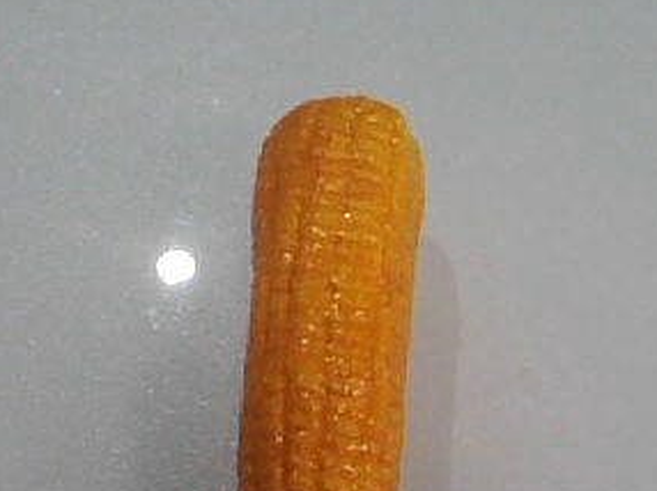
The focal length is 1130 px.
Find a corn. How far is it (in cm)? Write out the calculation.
Position in the image: (336, 203)
Opposite edges: (250, 351), (408, 362)
Size in pixels = √((408 − 250)² + (362 − 351)²) = 158 px
Real size ≈ 3.8 cm
Depth = focal length × real size / size in pixels = 1130 × 3.8 / 158 = 27.2 cm
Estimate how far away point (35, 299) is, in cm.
31.6
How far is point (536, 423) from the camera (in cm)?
30.1
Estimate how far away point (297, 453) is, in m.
0.258
